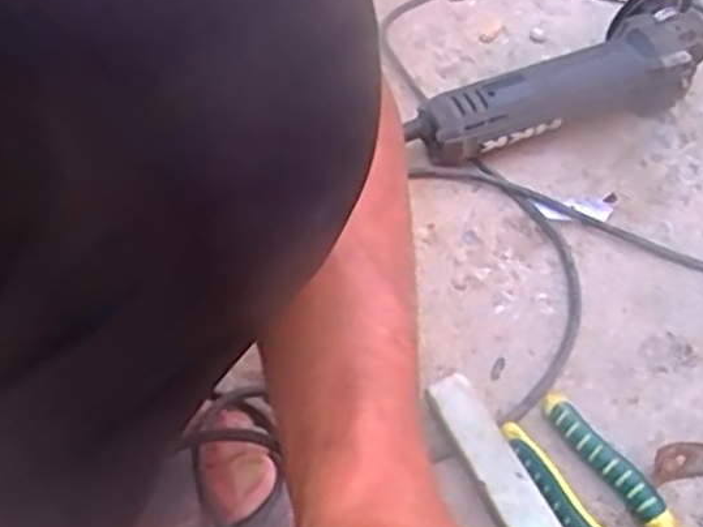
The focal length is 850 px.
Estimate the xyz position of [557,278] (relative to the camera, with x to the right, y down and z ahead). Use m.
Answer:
(0.148, 0.010, 0.612)

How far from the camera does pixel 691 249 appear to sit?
0.63m

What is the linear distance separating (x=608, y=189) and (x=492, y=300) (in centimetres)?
15.9

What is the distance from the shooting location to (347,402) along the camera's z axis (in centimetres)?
26.4

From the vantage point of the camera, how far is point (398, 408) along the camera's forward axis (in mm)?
267

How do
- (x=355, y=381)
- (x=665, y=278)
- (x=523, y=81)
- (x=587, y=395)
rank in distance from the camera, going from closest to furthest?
(x=355, y=381), (x=587, y=395), (x=665, y=278), (x=523, y=81)

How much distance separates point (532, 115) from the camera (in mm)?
664

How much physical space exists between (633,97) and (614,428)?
30.8 cm

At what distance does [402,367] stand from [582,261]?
38.0 centimetres

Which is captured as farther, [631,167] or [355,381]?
[631,167]

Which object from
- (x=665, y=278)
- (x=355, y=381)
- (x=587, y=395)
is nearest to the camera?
(x=355, y=381)

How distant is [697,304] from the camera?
593 mm

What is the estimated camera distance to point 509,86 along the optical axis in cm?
67.2

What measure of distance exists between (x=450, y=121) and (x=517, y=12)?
267mm

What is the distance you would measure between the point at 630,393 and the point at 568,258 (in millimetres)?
115

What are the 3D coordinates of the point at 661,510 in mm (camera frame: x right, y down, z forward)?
(172, 136, 479)

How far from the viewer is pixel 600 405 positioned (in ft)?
1.79

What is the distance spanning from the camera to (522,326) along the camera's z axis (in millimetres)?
585

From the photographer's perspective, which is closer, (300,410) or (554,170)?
(300,410)

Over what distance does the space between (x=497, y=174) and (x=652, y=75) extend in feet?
0.53

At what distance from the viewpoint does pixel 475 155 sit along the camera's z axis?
0.69m

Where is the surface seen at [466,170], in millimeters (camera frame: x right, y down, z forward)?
(92, -75, 680)

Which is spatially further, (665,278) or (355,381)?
(665,278)
